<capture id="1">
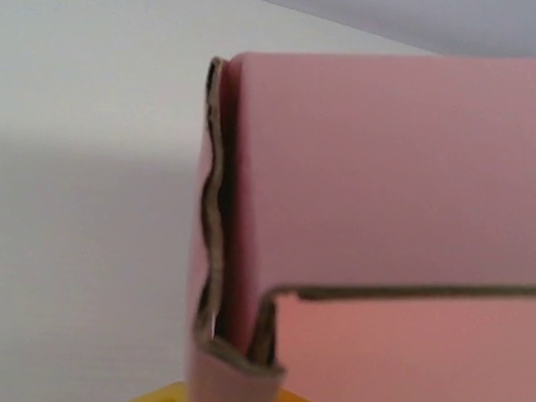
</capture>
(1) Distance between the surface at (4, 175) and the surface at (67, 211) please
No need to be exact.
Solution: ~38 millimeters
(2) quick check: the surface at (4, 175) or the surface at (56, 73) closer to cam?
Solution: The surface at (4, 175)
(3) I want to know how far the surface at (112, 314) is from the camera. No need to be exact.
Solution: ~229 millimeters
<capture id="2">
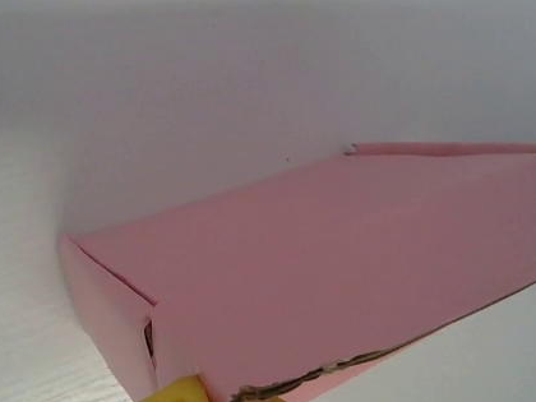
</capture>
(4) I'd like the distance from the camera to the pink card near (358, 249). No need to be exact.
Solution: ~121 millimeters
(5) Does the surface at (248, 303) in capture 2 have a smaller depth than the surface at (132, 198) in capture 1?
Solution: Yes
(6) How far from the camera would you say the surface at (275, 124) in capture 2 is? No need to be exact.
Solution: ~247 millimeters
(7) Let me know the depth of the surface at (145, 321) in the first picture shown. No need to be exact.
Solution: ~235 millimeters
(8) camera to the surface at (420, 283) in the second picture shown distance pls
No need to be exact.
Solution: ~111 millimeters
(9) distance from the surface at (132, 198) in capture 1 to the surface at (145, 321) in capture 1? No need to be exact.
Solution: ~75 millimeters
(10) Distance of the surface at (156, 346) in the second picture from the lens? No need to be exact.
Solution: ~107 millimeters
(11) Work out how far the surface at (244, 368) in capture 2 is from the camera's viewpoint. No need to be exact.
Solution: ~86 millimeters
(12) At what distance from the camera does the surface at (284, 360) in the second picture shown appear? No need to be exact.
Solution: ~88 millimeters
